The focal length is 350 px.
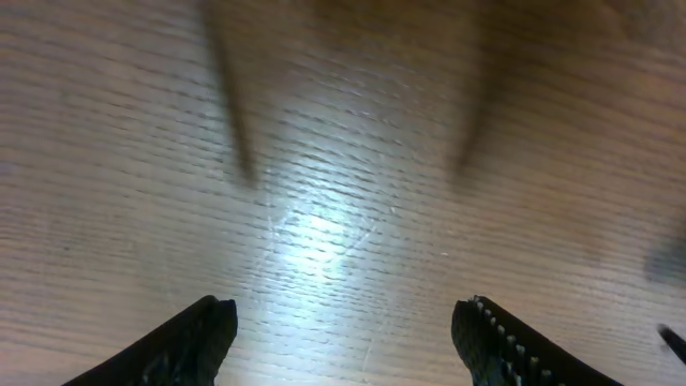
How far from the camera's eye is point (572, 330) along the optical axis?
16.1 centimetres

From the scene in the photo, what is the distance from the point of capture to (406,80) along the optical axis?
3.81 inches

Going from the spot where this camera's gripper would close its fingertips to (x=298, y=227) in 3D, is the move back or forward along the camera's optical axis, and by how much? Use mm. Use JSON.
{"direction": "forward", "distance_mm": 27}

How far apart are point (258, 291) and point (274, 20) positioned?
3.89 inches

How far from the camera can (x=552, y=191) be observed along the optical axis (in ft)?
0.389

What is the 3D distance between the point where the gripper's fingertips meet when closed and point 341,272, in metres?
0.040

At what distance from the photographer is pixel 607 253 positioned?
0.135 meters

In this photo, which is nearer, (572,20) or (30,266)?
(572,20)

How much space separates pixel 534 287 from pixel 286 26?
137 mm

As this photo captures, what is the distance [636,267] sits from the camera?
14.0 cm

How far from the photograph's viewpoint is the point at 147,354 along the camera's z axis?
63 millimetres

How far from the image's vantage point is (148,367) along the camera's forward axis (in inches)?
2.38

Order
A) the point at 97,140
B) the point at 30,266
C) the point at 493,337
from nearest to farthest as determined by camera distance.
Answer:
1. the point at 493,337
2. the point at 97,140
3. the point at 30,266

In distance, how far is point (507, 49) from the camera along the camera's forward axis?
0.093m

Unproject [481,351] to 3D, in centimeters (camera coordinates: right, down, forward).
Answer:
(3.4, 3.9, 8.5)

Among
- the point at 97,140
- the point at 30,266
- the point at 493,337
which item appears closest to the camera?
the point at 493,337

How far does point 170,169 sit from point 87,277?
63 mm

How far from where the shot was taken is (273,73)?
94mm

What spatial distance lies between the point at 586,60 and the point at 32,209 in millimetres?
177

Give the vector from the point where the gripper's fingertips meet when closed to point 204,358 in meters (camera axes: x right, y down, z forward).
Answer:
(-0.033, 0.006, -0.012)

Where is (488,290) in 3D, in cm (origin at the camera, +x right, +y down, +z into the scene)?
(5.9, 4.0, 14.4)

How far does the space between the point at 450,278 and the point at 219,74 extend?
111 mm

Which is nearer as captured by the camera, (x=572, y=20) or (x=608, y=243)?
(x=572, y=20)

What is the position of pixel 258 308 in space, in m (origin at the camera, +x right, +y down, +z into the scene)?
(-0.036, 0.048, 0.145)

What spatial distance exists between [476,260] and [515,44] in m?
0.078

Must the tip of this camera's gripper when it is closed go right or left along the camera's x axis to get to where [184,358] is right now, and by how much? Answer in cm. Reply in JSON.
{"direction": "left", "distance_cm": 3.3}

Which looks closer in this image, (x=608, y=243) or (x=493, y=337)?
(x=493, y=337)
